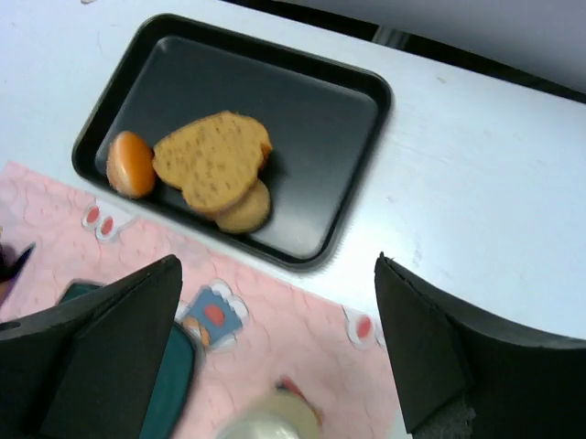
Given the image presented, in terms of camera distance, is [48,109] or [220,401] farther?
[48,109]

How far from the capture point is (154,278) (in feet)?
0.393

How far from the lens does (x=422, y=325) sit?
3.80 inches

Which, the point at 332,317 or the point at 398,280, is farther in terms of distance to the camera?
the point at 332,317

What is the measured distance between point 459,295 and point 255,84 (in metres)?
0.337

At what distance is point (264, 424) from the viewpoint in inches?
10.17

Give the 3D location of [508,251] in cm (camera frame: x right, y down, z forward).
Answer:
(22.0, 2.8, 36.4)

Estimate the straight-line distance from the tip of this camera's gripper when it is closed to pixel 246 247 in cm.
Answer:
24.7

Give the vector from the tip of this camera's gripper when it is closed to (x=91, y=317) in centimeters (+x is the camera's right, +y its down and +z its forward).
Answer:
(-4.2, 0.5, -6.5)

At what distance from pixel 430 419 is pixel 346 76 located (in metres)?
0.390

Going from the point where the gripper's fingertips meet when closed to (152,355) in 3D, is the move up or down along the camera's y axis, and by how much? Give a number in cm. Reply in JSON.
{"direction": "down", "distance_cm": 2.7}

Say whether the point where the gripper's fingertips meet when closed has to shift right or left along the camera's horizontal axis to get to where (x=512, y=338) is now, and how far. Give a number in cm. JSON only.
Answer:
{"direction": "right", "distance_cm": 4.8}

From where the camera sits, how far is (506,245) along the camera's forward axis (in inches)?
14.39

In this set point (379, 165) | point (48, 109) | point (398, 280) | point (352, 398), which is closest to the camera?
point (398, 280)

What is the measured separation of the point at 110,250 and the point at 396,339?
1.286ft

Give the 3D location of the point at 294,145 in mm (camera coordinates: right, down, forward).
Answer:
(1, -92, 418)

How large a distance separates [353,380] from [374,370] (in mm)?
23

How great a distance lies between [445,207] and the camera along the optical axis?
0.382 m

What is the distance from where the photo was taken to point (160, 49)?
0.475 metres

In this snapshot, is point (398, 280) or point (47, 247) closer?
point (398, 280)

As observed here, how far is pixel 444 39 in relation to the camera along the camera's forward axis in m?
0.424

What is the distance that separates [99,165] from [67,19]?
243mm

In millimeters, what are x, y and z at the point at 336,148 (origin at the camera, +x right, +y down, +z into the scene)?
(49, -87, 411)

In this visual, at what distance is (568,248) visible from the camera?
1.173 ft

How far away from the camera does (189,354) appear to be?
1.190 ft

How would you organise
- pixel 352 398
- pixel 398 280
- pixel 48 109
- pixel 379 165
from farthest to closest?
pixel 48 109 > pixel 379 165 > pixel 352 398 > pixel 398 280

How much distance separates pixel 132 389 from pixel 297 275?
0.288 m
